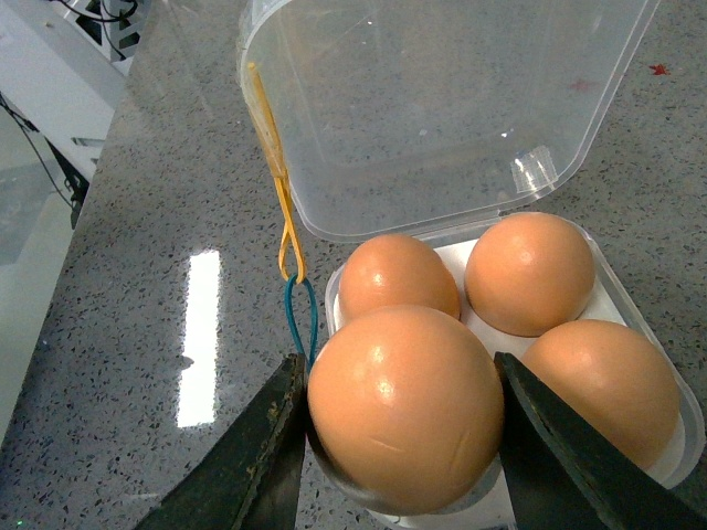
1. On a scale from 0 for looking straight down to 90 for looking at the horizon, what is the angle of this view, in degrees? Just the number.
39
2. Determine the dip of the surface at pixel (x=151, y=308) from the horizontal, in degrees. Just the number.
0
